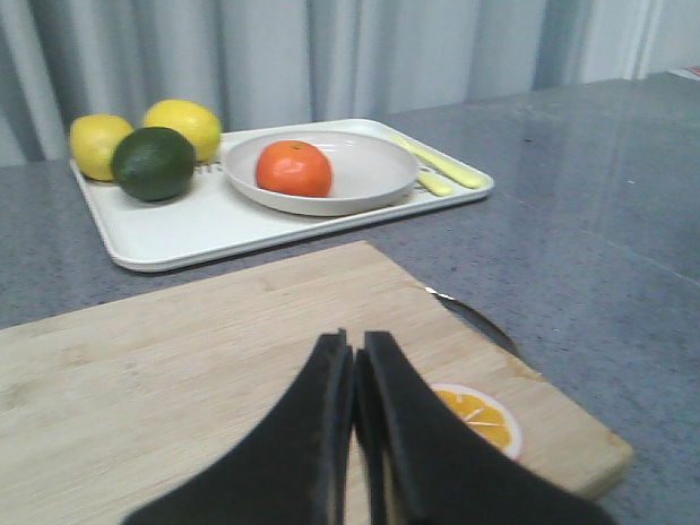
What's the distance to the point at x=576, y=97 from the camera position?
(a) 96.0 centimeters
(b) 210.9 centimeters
a
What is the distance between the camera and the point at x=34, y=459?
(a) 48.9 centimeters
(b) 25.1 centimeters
b
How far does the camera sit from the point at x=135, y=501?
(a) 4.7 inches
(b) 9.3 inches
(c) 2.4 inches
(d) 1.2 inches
b
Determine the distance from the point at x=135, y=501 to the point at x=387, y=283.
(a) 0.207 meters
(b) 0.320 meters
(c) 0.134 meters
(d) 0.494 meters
a
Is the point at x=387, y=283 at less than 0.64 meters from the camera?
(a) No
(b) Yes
b
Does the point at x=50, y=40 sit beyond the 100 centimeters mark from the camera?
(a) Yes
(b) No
b
